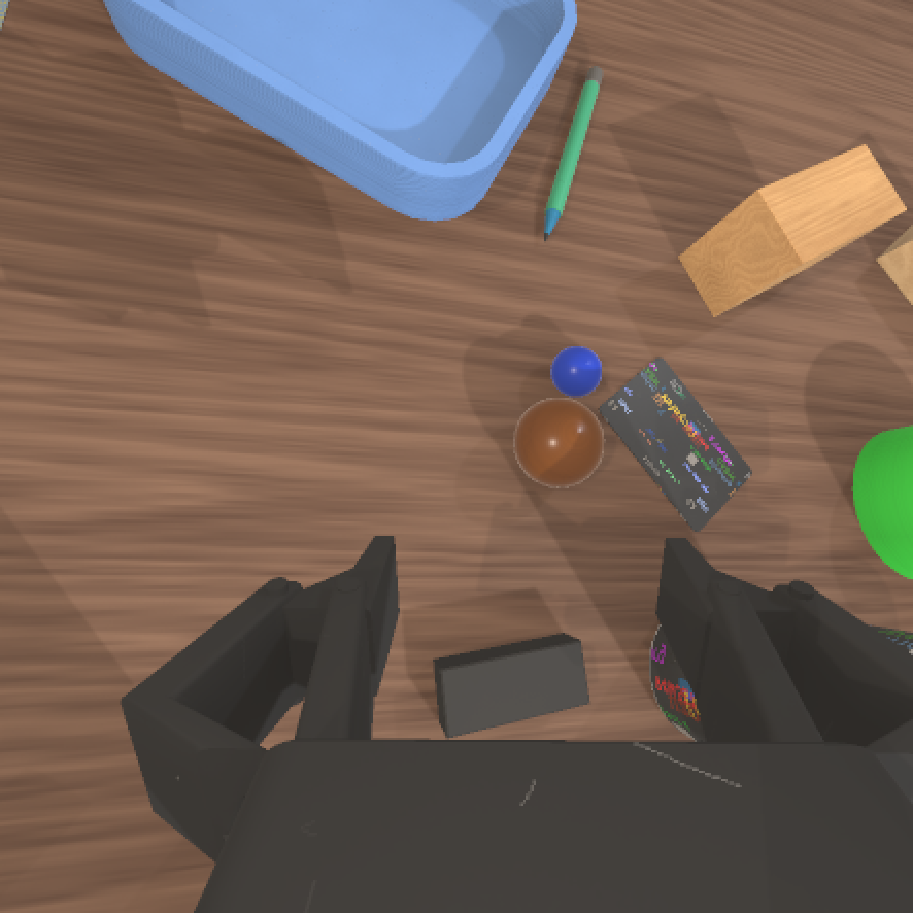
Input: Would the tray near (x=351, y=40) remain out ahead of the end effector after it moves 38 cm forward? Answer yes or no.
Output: no
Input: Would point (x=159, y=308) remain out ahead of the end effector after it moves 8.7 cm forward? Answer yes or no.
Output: yes
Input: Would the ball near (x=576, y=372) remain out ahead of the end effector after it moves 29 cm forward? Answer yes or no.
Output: no
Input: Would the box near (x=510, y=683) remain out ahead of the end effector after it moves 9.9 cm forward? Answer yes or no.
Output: no
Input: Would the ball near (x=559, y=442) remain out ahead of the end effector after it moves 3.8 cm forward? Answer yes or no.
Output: yes
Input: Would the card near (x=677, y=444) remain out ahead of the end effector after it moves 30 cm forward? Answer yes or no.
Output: no
